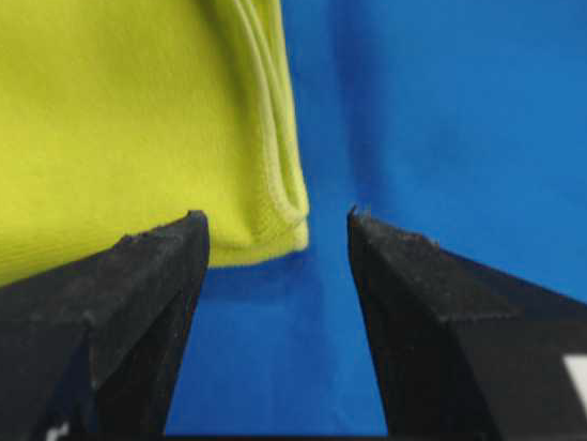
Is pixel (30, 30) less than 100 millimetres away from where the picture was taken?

no

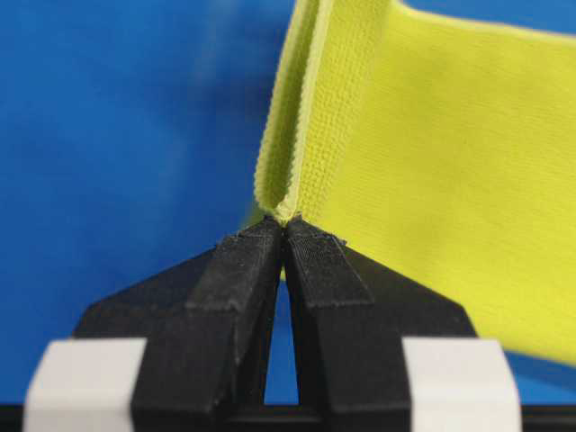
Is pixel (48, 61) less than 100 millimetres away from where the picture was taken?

no

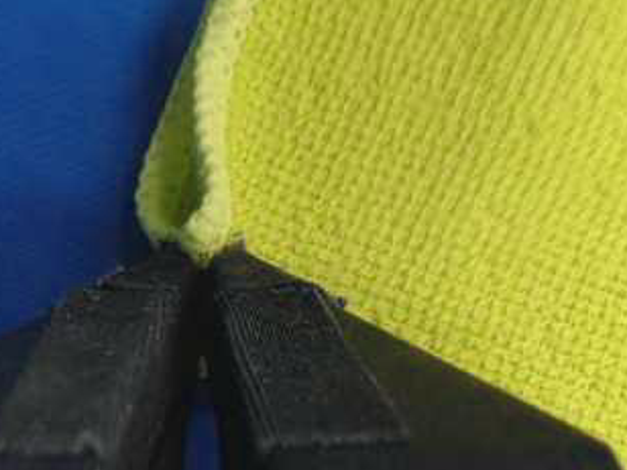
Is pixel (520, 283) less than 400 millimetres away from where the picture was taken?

yes

